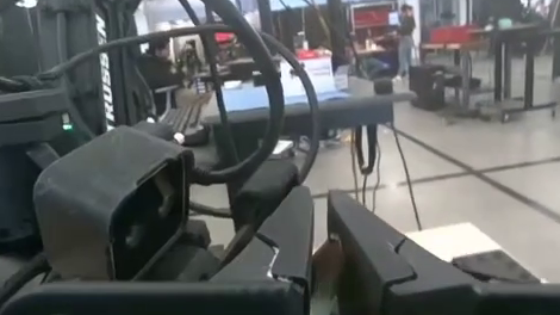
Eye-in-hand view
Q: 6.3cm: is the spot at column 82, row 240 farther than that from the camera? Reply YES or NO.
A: YES
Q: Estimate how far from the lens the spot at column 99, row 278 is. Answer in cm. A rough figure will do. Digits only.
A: 14
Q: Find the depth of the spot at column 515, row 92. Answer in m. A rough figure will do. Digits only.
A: 4.26
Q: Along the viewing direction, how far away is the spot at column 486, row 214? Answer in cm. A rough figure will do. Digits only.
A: 231
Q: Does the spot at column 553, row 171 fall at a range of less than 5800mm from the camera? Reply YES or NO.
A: YES
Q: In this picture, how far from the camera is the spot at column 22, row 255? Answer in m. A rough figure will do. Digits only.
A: 0.19
